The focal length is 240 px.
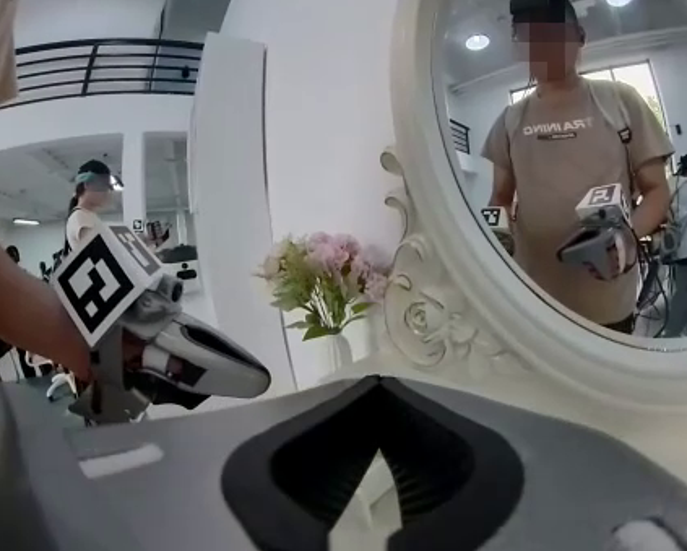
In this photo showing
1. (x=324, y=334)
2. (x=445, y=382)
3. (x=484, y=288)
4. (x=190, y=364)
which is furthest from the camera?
(x=324, y=334)

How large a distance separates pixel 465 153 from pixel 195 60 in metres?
3.595

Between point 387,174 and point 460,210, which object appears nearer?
point 460,210

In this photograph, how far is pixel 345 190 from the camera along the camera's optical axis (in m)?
0.442

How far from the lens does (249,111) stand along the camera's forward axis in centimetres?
82.3

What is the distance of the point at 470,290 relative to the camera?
241 millimetres

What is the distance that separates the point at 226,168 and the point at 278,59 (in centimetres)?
42.6

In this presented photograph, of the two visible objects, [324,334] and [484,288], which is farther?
[324,334]

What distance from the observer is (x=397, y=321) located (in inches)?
14.04

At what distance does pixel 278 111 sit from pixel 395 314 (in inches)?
29.51

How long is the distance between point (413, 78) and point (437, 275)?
0.805 ft

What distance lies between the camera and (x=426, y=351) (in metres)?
0.318

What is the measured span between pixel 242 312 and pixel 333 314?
59.5 centimetres

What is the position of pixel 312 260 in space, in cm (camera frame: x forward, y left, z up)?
(39.3, 4.9, 2.3)

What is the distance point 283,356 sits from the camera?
103.7 cm

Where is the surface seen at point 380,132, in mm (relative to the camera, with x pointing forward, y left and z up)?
(330, -51, 213)

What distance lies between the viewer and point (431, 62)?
9.19 inches

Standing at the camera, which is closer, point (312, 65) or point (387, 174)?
point (387, 174)

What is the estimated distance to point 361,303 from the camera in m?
0.412

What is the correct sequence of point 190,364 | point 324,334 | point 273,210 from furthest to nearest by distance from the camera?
point 273,210
point 324,334
point 190,364

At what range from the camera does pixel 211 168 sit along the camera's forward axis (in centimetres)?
79.1

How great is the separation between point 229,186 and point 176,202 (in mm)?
3244

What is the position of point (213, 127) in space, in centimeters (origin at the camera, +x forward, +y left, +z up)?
(76.7, 48.2, 51.8)
